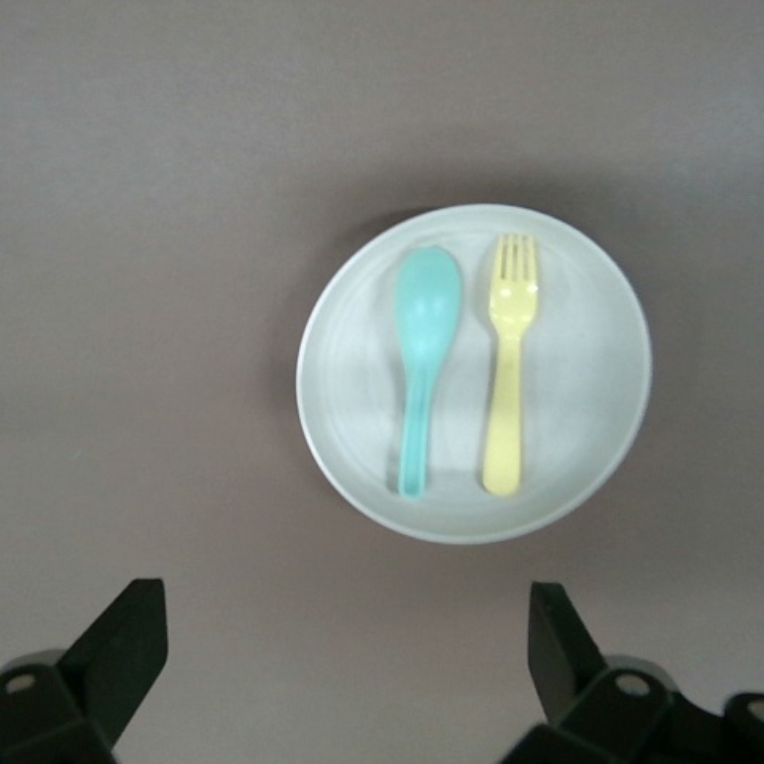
1. which object is farther from the fingertips, the teal spoon near [430, 287] or the plate near [584, 382]? just the name please.
plate
2. Which sideways direction is away from the fork near [514, 274] for the gripper, left or right?
left
3. To avoid the fork near [514, 274], does the gripper need to move down or up in the image?
down
